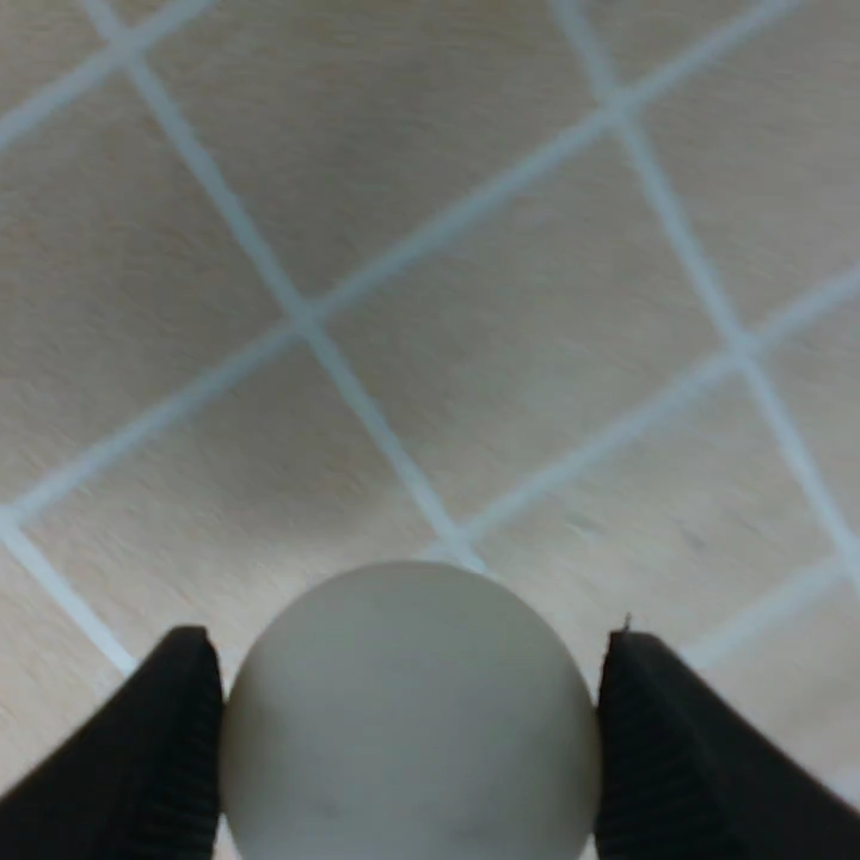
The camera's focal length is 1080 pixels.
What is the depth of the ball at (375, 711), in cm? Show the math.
Physical span ~ 3.7 cm
Endpoints: (226, 711), (594, 711)
Span in pixels = 594 - 226 = 368 px
Distance from the camera = focal length * physical span / span in pixels = 1080 * 3.7 / 368 = 10.9 cm
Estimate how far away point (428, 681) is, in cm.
10.1
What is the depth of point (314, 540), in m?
0.149
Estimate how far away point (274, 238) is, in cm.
13.7
